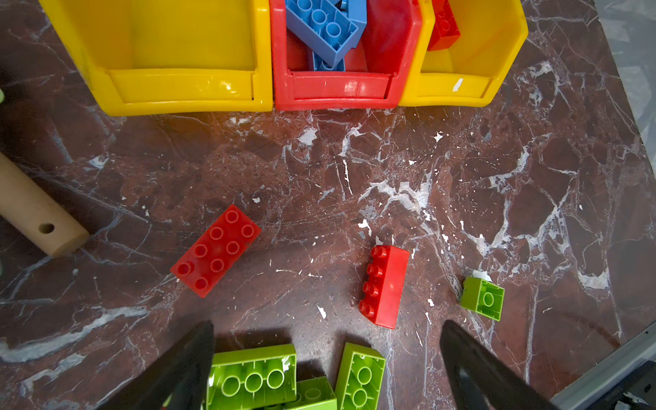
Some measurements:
Q: Imagine someone sliding the small lime green brick seen at x=481, y=299 over to the red bin seen at x=370, y=86. Right or left, in the image?
(A) left
(B) right
A: (A)
Q: For moving the red bin seen at x=370, y=86 to the small lime green brick seen at x=481, y=299, state the direction in the image: up or down.
(A) up
(B) down
A: (B)
